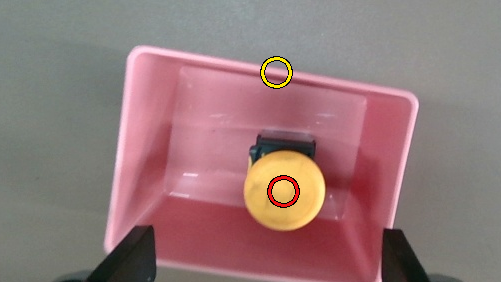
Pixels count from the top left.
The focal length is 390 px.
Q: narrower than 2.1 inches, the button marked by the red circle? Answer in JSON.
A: {"value": true}
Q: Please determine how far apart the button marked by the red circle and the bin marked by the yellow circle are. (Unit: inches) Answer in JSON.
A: {"value_in": 2}
